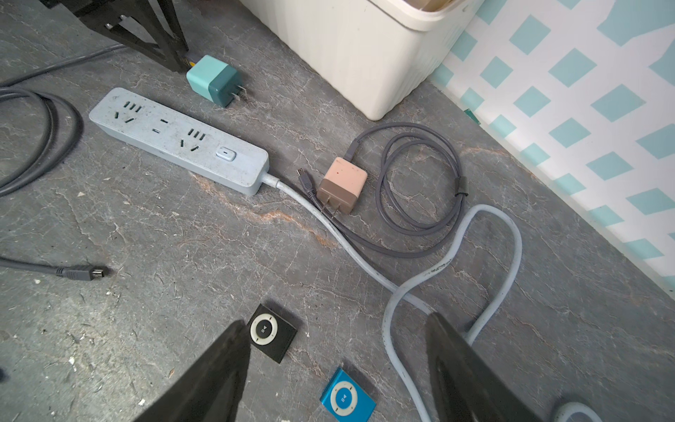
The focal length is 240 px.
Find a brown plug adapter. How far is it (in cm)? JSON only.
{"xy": [343, 182], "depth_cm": 24.8}
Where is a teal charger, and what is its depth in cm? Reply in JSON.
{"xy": [214, 80], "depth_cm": 26.6}
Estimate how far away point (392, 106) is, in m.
0.30
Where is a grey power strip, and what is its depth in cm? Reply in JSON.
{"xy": [134, 119], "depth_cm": 23.6}
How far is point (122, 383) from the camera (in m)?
0.19
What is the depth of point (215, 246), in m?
0.23
